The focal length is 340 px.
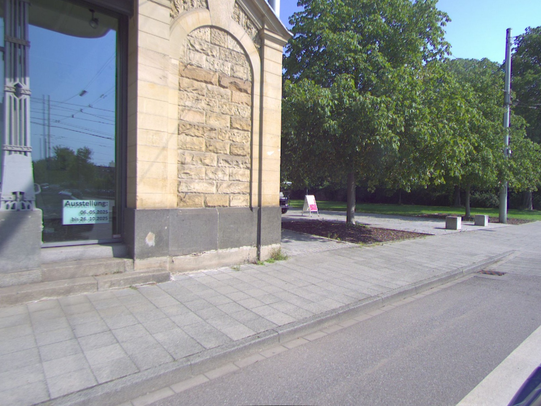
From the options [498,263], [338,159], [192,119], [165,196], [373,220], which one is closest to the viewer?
[165,196]

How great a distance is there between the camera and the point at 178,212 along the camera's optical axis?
5.58 meters

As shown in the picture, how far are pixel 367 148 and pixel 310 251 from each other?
520cm

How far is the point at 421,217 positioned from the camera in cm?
1922

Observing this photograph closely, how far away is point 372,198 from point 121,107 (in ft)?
136

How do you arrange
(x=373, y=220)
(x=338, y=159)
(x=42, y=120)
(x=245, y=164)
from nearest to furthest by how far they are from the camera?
(x=245, y=164)
(x=42, y=120)
(x=338, y=159)
(x=373, y=220)

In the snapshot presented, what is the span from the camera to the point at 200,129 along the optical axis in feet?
19.1

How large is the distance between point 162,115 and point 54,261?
8.26 feet

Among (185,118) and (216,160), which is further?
(216,160)

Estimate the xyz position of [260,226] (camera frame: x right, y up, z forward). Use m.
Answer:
(-0.20, -0.45, 6.65)

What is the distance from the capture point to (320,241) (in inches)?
356

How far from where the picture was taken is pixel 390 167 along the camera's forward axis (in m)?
11.4

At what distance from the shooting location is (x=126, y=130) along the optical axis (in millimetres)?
5506

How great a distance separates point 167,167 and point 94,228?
4.61 ft

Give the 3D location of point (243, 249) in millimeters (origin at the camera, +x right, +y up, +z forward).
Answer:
(-518, -845, 6423)

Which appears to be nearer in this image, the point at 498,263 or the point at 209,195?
the point at 209,195

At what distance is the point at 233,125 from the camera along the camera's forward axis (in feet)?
20.6

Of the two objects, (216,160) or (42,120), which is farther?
(42,120)

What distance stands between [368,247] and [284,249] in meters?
2.56

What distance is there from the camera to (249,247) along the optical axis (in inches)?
257

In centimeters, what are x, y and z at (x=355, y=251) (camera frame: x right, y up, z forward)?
(200, -110, 790)

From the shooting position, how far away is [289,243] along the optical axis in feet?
27.9

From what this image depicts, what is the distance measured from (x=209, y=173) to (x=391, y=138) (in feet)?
18.6
